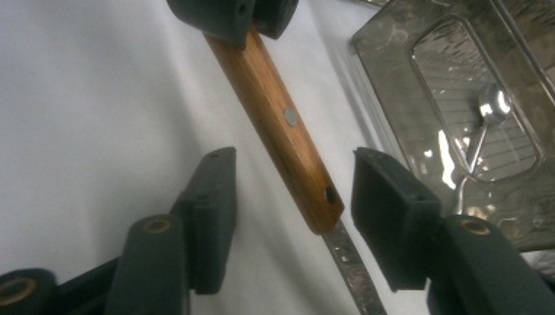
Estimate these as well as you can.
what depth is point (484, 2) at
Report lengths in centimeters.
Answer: 14.5 cm from the camera.
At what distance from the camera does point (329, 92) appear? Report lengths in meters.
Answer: 0.177 m from the camera.
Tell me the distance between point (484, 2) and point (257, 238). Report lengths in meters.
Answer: Roughly 0.146 m in a straight line.
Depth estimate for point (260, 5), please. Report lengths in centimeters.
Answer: I'd say 9.2 cm.
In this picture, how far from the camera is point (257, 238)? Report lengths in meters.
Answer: 0.117 m or so.
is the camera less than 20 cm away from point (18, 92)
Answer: Yes.
